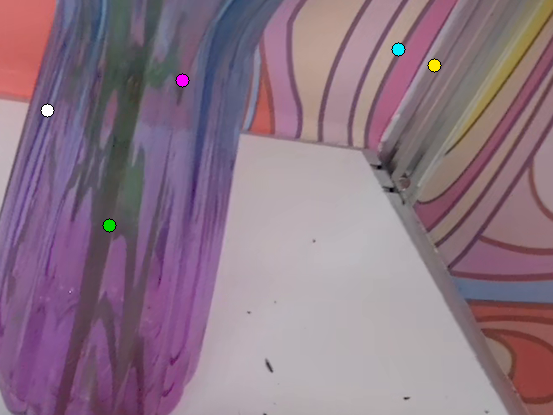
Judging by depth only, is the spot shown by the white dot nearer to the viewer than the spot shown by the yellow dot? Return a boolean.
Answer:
True
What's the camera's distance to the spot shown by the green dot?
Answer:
Seen from the camera, the spot shown by the green dot lies at a depth of 18.4 centimeters.
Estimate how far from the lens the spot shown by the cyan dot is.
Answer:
The range from the camera to the spot shown by the cyan dot is 52.0 centimeters.
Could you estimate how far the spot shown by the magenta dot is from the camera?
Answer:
The range from the camera to the spot shown by the magenta dot is 15.4 centimeters.
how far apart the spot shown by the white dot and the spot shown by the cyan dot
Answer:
Between the spot shown by the white dot and the spot shown by the cyan dot, the distance is 39.4 centimeters.
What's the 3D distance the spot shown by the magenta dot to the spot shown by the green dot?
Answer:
The distance of the spot shown by the magenta dot from the spot shown by the green dot is about 5.7 centimeters.
